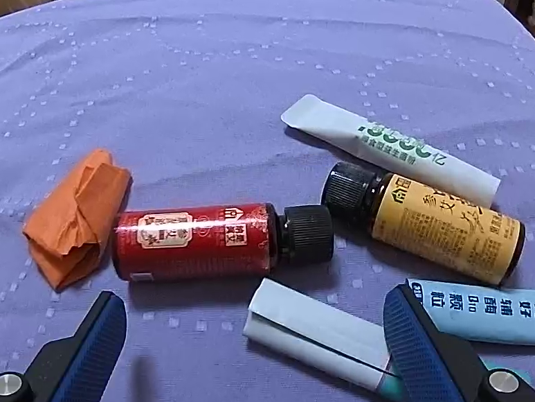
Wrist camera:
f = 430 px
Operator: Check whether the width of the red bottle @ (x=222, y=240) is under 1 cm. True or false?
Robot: False
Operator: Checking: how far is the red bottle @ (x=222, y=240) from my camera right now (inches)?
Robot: It's roughly 5.1 in from the lens.
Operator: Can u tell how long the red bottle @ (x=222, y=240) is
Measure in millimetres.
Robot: Looks like 69 mm.
